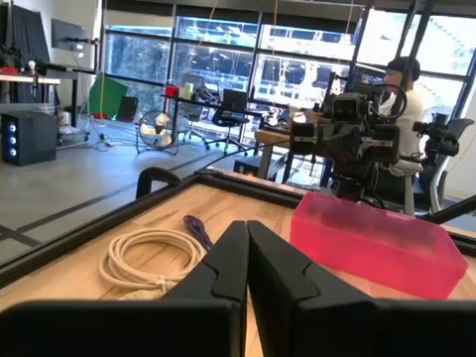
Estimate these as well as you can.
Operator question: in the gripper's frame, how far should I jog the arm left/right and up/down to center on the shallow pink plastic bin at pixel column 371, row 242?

It's 21.9 centimeters to the right and 19.5 centimeters down in the gripper's frame.

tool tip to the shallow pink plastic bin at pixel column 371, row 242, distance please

My estimate: 43.9 centimeters.

